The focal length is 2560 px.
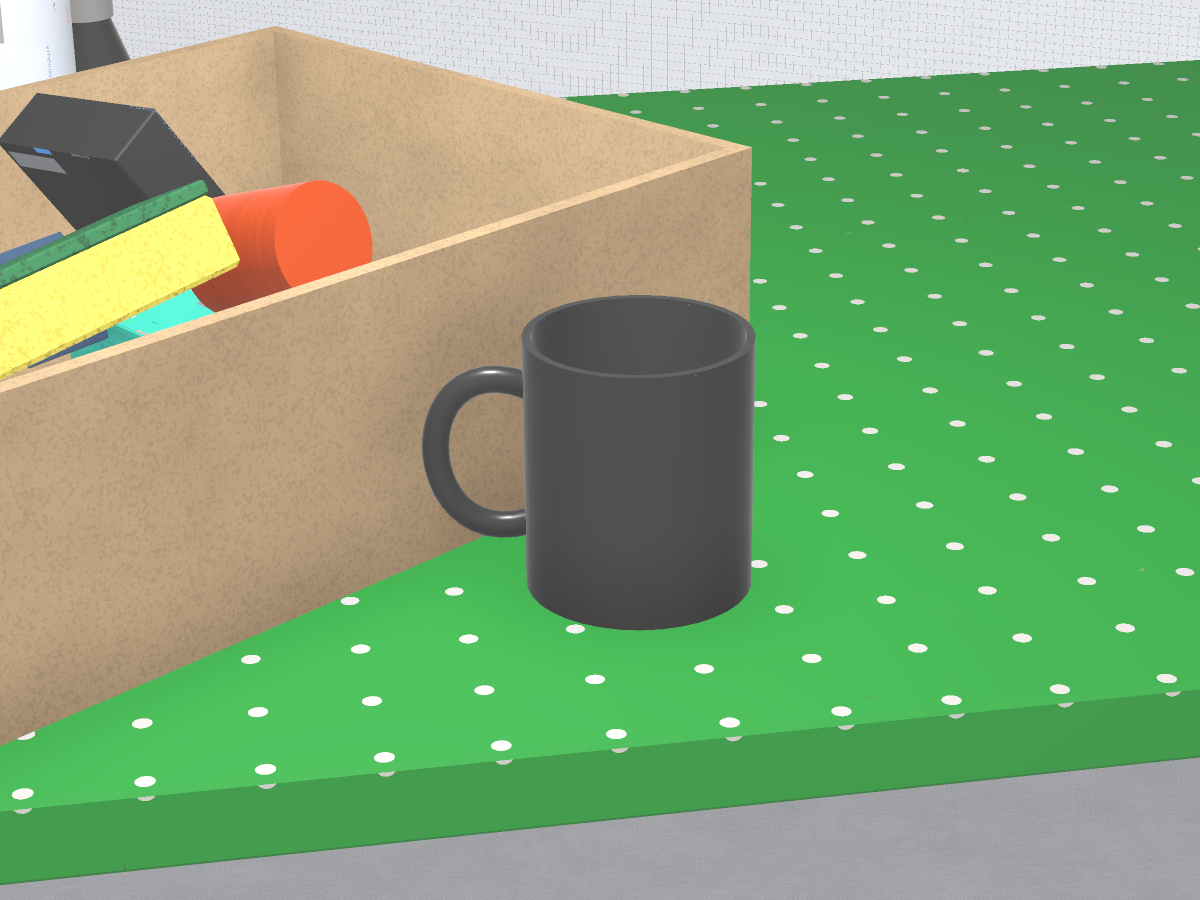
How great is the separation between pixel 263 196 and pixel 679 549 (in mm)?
227

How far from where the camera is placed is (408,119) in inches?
45.88

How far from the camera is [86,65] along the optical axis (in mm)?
1275

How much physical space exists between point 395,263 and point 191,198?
9.7cm

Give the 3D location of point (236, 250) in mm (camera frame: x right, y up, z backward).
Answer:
(-140, 77, -988)

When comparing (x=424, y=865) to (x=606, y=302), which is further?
(x=424, y=865)

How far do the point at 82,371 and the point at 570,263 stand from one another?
0.733 feet

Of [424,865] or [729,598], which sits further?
[424,865]

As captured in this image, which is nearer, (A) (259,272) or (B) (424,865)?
(A) (259,272)

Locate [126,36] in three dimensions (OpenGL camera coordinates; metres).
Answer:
(-0.905, 0.790, -4.897)

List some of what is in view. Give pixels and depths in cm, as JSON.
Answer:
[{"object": "cylinder", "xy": [287, 240], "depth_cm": 97.6}]

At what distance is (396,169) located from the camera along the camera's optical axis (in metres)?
1.182

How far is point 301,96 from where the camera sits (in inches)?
47.83

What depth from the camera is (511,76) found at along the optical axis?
4610 mm

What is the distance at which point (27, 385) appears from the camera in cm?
80.4

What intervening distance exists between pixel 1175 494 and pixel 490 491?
0.888ft

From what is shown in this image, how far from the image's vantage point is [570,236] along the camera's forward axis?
3.179 ft

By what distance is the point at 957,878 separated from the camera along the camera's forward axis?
2.477m
